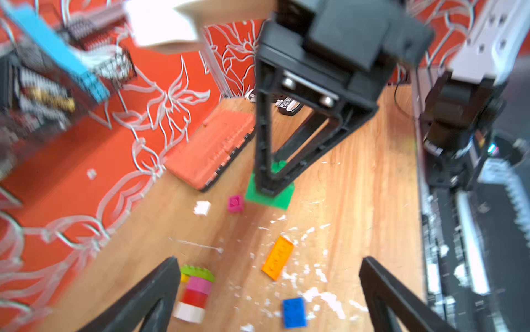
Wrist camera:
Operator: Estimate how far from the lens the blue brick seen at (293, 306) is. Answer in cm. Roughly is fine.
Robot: 28 cm
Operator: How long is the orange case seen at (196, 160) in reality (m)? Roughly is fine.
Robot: 0.26 m
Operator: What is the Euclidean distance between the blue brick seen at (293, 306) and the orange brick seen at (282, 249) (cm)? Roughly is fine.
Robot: 8 cm
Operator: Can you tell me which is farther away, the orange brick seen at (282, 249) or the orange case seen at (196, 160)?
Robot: the orange case
